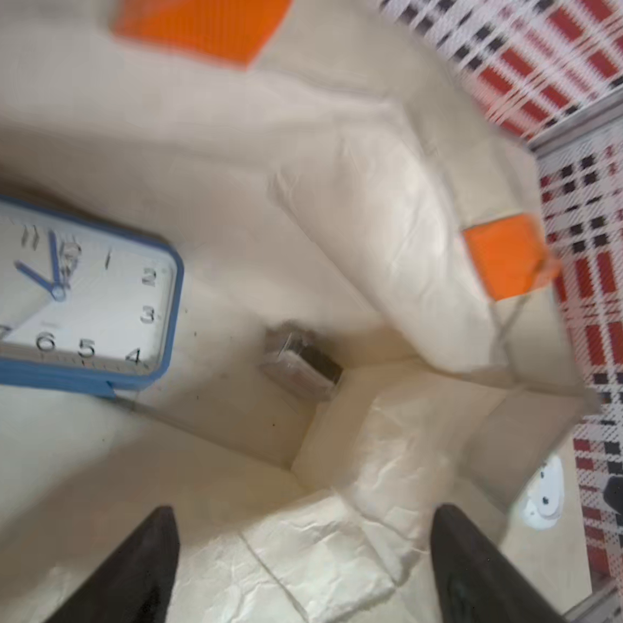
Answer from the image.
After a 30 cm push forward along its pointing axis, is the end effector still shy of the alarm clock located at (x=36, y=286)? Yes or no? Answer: no
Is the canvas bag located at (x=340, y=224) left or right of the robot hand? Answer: right
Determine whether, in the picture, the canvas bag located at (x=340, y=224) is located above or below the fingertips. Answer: above
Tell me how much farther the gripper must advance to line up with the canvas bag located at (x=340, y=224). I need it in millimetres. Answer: 145 mm
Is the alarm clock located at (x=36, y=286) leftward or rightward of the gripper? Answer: left
